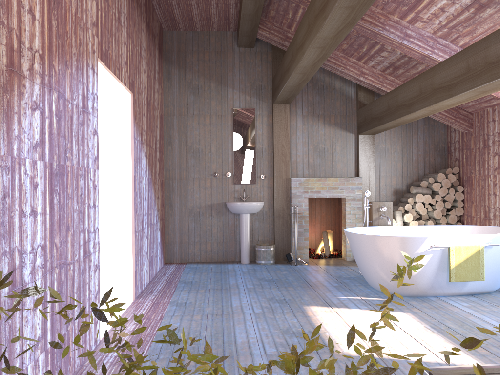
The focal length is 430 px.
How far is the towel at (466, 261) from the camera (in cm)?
425.6
